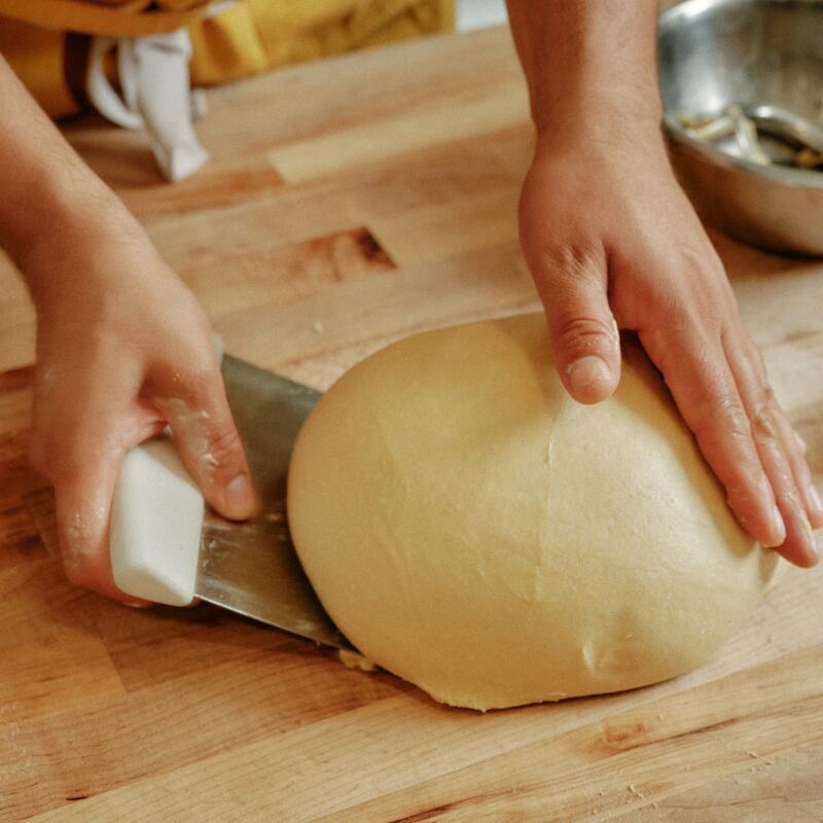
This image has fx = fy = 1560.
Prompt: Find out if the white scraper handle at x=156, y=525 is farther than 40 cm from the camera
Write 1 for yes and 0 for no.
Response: 1

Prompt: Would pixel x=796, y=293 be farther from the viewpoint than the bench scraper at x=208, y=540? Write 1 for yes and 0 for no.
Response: 1

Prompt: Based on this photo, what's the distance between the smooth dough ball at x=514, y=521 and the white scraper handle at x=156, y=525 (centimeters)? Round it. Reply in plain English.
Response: 12 cm

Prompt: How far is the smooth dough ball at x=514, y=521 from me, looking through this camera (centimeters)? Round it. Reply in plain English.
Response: It's 54 cm away.

